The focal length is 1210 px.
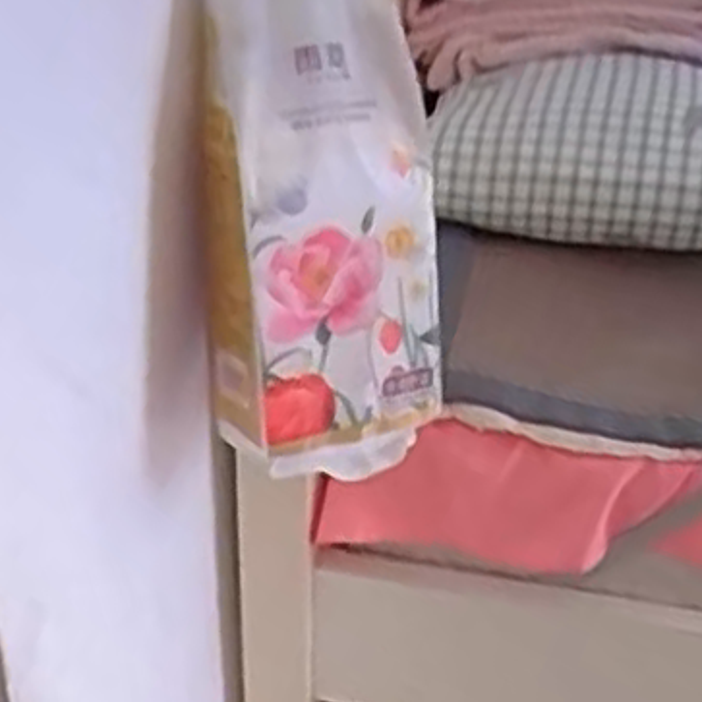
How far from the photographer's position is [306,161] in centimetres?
71.5

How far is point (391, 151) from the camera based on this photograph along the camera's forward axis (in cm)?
72.4

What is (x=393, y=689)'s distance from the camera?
3.577 ft

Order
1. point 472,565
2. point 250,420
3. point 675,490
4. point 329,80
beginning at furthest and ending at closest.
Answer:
1. point 472,565
2. point 675,490
3. point 250,420
4. point 329,80

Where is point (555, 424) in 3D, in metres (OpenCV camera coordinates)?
(0.155, 0.056, 0.927)

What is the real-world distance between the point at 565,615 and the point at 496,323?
0.963 feet

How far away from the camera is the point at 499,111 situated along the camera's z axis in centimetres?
108.0

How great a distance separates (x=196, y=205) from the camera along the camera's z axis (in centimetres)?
77.8

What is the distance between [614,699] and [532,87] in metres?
0.54

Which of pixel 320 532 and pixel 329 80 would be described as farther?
pixel 320 532

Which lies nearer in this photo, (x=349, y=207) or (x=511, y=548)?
(x=349, y=207)

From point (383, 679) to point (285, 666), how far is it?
0.09 meters

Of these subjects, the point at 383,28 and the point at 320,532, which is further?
the point at 320,532

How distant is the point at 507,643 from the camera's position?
1047 millimetres

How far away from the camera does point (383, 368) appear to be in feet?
2.58

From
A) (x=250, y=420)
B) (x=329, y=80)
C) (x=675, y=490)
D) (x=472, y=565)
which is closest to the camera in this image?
(x=329, y=80)

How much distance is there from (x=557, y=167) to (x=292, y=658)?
1.614ft

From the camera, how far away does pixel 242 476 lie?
3.059 ft

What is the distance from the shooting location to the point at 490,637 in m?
1.05

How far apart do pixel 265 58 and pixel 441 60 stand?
51.8cm

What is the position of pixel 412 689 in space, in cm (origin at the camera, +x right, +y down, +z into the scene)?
(5.5, 30.2, 108.5)

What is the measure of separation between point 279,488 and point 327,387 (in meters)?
0.19

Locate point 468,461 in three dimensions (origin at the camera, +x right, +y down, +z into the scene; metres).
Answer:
(0.090, 0.085, 0.937)
